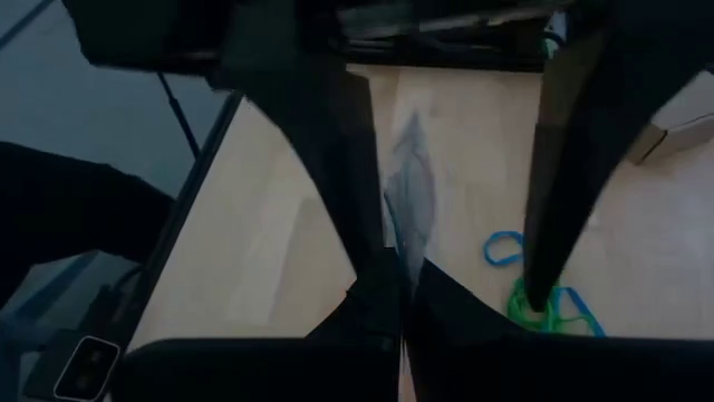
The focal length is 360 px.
Let me know the depth of the point at (383,331). Use a full sentence. Seen from the camera, the point at (383,331) lies at a depth of 0.061 metres.
does the point at (388,86) sit further than 1 metre away from the lens No.
Tell me: the point at (317,264) or the point at (484,55), which is nearer the camera? Use a full sentence. Between the point at (317,264) and the point at (484,55), the one closer to the camera is the point at (317,264).
